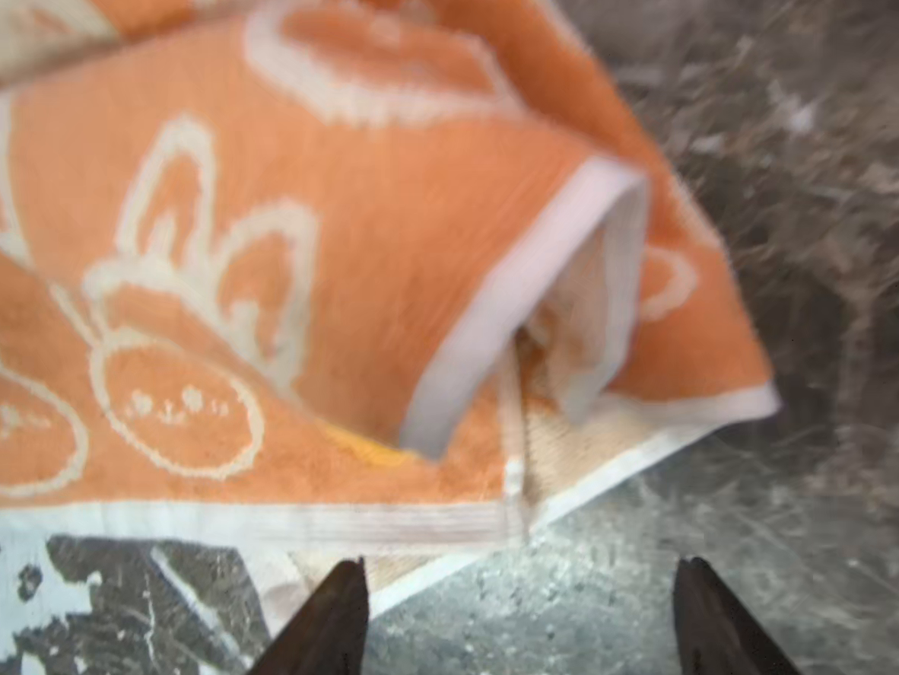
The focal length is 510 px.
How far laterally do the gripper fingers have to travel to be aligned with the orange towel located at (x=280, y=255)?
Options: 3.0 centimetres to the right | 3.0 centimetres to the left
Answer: 3.0 centimetres to the left
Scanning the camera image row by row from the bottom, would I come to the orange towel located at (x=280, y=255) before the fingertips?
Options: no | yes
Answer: no
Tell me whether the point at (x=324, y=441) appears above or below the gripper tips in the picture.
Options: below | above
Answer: above
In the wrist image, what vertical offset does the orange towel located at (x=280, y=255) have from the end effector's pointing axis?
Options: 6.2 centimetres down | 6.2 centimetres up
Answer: 6.2 centimetres up
